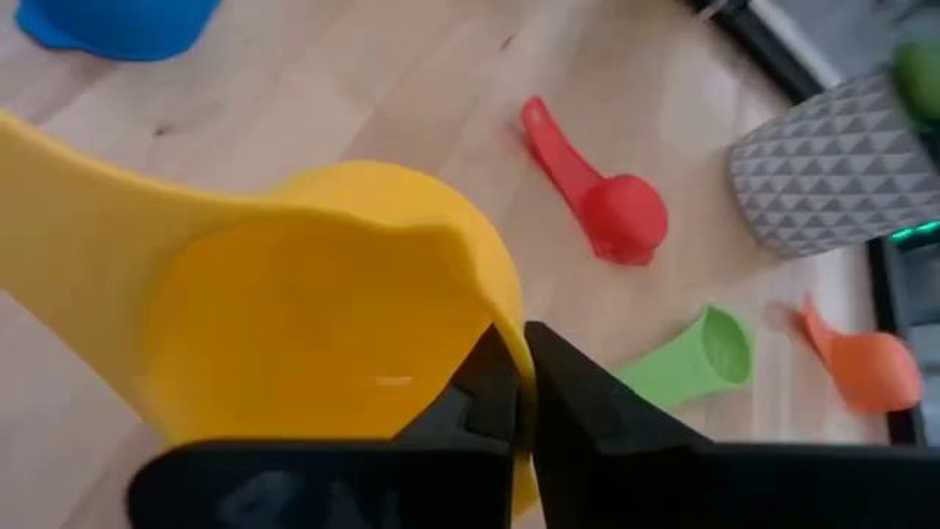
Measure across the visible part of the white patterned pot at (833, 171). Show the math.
True size ≈ 12.5 cm
Edges: (799, 104), (863, 240)
Size in pixels = √((863 − 799)² + (240 − 104)²) = 150 px
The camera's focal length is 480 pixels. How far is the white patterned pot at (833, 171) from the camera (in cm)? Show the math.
Distance from the camera = focal length × true size / size in pixels = 480 × 12.5 / 150 = 40.0 cm
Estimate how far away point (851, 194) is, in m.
0.367
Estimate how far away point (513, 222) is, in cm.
28.6
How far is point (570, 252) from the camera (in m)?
0.304
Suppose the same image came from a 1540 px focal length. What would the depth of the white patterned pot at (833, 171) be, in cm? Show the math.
Distance from the camera = focal length × true size / size in pixels = 1540 × 12.5 / 150 = 128.3 cm
